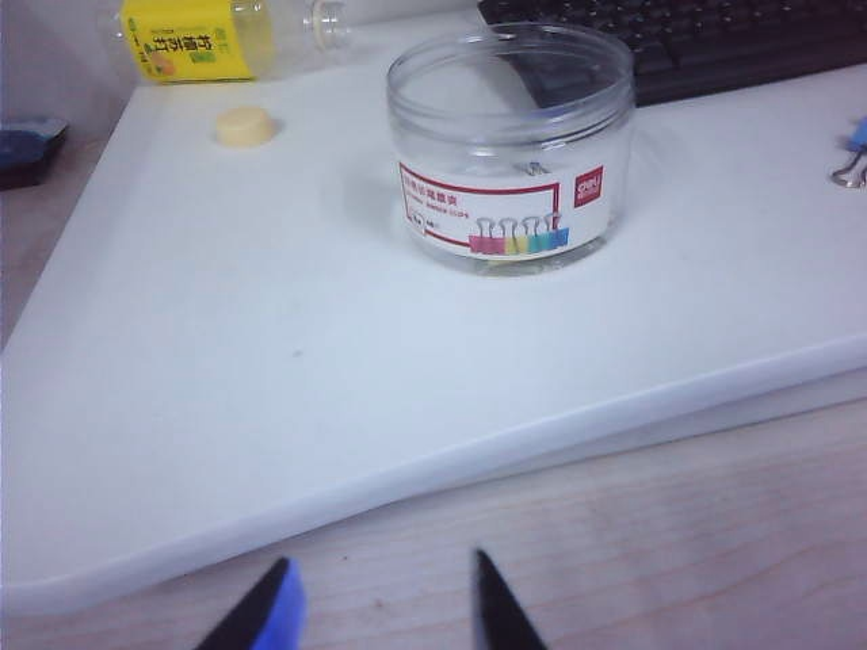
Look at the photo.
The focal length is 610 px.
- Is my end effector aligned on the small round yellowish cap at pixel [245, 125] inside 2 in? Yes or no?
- no
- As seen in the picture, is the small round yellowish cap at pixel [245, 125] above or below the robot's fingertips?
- above
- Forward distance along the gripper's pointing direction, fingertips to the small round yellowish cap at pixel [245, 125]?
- around 0.315 m
